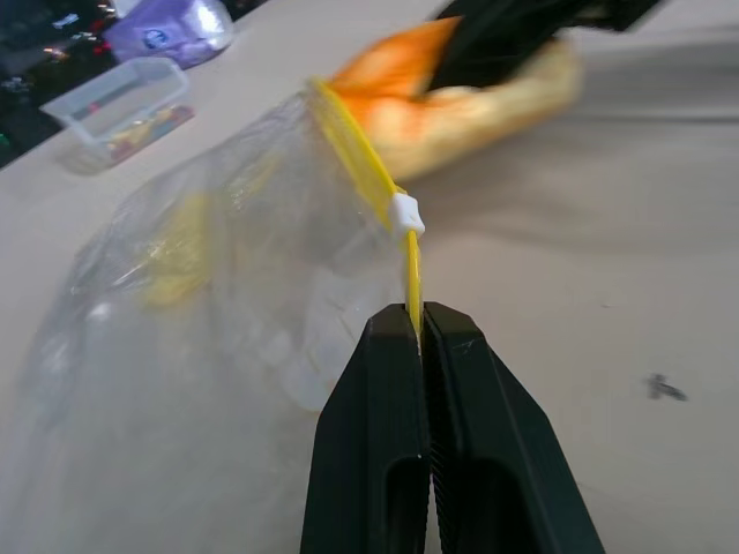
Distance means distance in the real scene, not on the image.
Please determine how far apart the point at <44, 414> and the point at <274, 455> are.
11.2 cm.
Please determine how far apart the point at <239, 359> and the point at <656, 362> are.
13.6 cm.
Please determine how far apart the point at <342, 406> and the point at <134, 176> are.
33.8 cm.
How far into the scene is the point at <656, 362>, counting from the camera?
12.7 cm.
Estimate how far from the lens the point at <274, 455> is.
13.8 cm.
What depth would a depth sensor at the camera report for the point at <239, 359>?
16.8 cm.
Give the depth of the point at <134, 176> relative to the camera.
34.1 cm.
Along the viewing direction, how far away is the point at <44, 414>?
18.2 cm.
